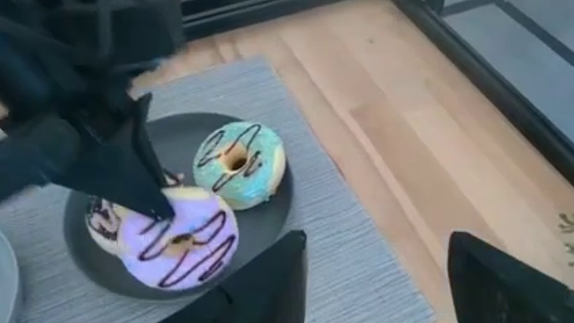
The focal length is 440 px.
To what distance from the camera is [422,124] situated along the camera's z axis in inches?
17.74

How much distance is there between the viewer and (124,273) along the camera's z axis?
0.360 m

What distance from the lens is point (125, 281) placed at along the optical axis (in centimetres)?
35.4

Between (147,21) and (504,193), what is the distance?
327mm

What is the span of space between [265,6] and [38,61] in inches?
14.92

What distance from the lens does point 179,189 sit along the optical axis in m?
0.340

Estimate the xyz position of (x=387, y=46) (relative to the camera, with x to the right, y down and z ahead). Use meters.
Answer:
(0.124, -0.140, 0.535)

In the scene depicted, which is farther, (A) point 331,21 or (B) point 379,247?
(A) point 331,21

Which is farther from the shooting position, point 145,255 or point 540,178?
point 540,178

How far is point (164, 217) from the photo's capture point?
1.051ft

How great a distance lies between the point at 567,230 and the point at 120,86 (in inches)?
10.51

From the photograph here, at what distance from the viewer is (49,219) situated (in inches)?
16.17

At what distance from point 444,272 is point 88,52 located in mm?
294

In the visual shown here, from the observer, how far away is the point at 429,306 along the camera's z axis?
32.9 centimetres

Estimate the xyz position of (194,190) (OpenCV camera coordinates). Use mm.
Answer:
(-69, 22, 342)

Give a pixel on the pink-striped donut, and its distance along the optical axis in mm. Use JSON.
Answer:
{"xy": [178, 239], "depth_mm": 328}

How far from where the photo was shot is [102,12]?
0.244 metres

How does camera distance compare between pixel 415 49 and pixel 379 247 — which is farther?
pixel 415 49
